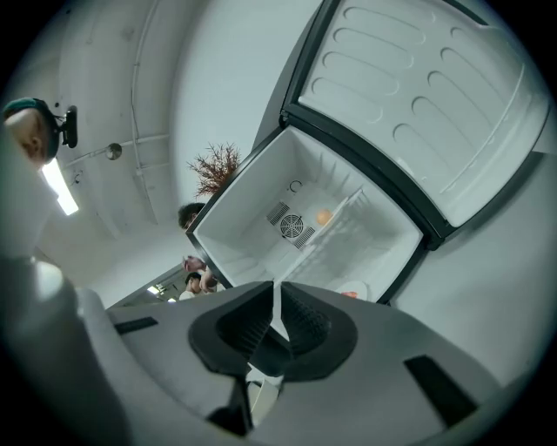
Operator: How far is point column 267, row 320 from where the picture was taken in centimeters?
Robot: 9.4
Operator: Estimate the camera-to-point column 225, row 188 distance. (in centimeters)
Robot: 30.6
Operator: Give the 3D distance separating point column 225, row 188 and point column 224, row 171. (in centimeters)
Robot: 17.9
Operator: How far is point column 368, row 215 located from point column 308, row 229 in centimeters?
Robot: 20.0
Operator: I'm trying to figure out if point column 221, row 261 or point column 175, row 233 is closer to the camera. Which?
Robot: point column 221, row 261
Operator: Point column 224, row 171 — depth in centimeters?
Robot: 44.0
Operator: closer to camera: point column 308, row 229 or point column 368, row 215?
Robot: point column 368, row 215
